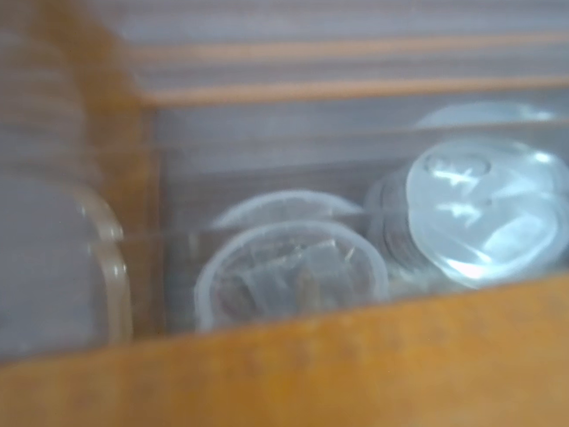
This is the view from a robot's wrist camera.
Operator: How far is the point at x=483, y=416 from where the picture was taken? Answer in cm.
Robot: From the lens, the point at x=483, y=416 is about 7.1 centimetres away.
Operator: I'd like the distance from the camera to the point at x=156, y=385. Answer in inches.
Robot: From the viewpoint of this photo, the point at x=156, y=385 is 3.6 inches away.
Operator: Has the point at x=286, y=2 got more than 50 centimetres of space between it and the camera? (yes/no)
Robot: No
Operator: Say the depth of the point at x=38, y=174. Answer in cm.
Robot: The point at x=38, y=174 appears at a camera distance of 19.5 centimetres.
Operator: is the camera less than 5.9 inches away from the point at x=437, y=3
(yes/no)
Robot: No
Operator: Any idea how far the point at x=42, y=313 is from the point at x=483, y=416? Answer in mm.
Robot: The distance from the point at x=42, y=313 to the point at x=483, y=416 is 218 millimetres.
